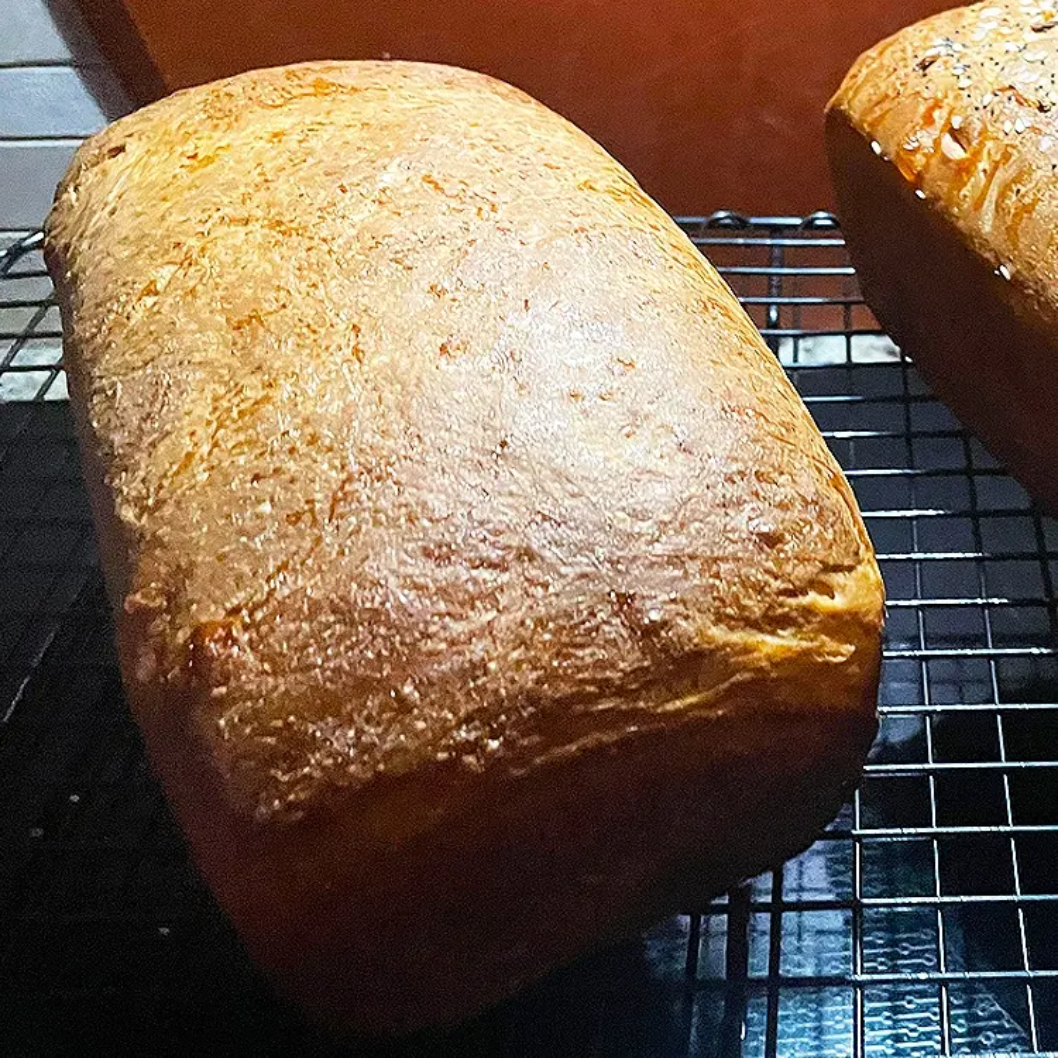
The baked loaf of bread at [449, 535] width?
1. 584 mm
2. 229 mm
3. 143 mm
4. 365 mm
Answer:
3.
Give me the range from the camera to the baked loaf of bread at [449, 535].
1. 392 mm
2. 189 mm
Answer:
1.
